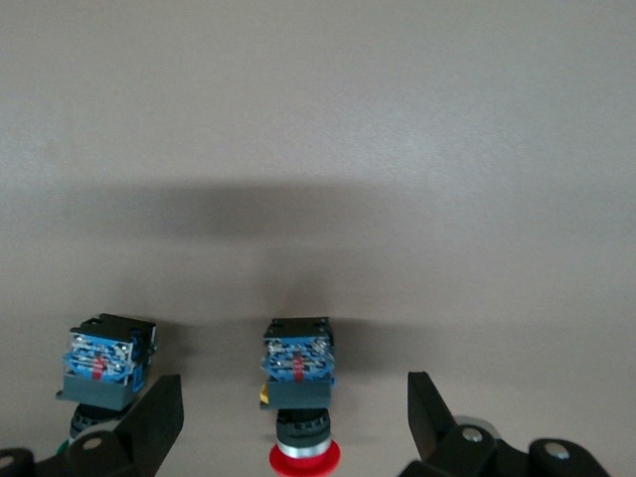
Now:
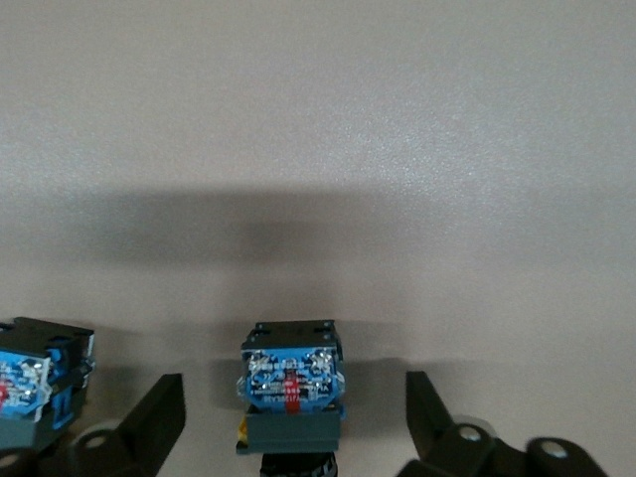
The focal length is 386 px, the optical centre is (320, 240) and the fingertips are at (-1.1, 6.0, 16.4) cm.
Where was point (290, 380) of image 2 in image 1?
[297, 359]
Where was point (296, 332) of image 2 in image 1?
[301, 326]
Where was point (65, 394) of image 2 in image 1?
[139, 368]
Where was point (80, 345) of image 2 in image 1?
[148, 334]
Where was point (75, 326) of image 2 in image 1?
[143, 320]
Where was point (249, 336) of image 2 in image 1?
[269, 329]
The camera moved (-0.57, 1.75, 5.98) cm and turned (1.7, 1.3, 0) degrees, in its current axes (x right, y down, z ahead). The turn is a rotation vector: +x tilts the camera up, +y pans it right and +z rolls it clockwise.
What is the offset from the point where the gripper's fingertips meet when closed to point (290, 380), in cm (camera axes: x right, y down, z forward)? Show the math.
Same point in image 1: (297, 359)
Lens distortion: small
Without the rotation = (297, 359) rotated by (-1.7, -1.3, 0) degrees = (288, 372)
Parallax in y = 372 - 380 = -8 px, too small to triangulate
Depth ≈ 13.6 cm
Right of the camera = (x - centre x) * depth / focal length = (290 - 320) * 13.6 / 386 = -1.1 cm
Down from the camera = (y - centre y) * depth / focal length = (380 - 240) * 13.6 / 386 = 4.9 cm
Offset = (right, down, depth) - fingertips = (-1.1, 4.9, 13.6) - (-1.1, 6.0, 16.4) = (0.0, -1.1, -2.8) cm
Between the fingers? maybe
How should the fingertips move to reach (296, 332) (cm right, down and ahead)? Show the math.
Same point in image 1: (301, 326)
Lens distortion: small
Without the rotation = (301, 326) rotated by (-1.7, -1.3, 0) degrees = (292, 338)
Parallax in y = 338 - 332 = 6 px, too small to triangulate
Depth ≈ 14.9 cm
Right of the camera = (x - centre x) * depth / focal length = (296 - 320) * 14.9 / 386 = -0.9 cm
Down from the camera = (y - centre y) * depth / focal length = (332 - 240) * 14.9 / 386 = 3.6 cm
Offset = (right, down, depth) - fingertips = (-0.9, 3.6, 14.9) - (-1.1, 6.0, 16.4) = (0.2, -2.4, -1.5) cm
Between the fingers? no
